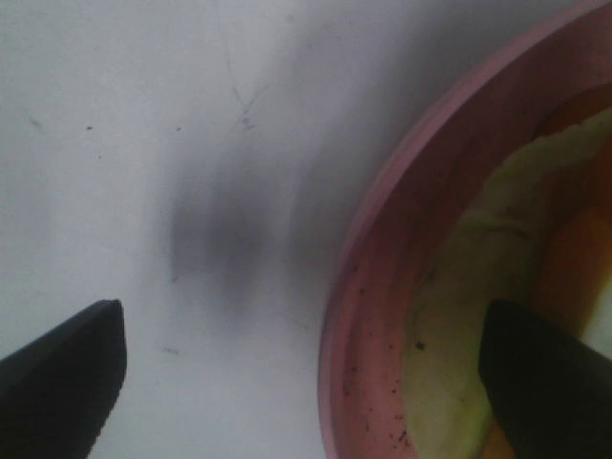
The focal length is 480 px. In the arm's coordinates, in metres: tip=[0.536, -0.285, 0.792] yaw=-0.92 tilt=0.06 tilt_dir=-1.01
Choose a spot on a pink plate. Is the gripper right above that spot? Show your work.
Pink plate: at (491, 112)
Spot straight below the gripper: (296, 259)
Offset right in the image ≈ 0.050 m
Offset up in the image ≈ 0.051 m
Image right, in the arm's axes = (cos(yaw), sin(yaw)) = (cos(-0.92), sin(-0.92)) = (0.606, -0.796)
Image up, in the arm's axes = (-sin(yaw), cos(yaw)) = (0.796, 0.606)
Move = offset right × image right + offset up × image up = 0.050 × (0.606, -0.796) + 0.051 × (0.796, 0.606) = (0.071, -0.009) m
New position = tip + move = (0.536, -0.285) + (0.071, -0.009) = (0.607, -0.294) m
Distance to move = √(0.071² + (-0.009)²) = 0.072 m
Lined up (within 0.02 m)? 0.072 ≥ 0.02, so no
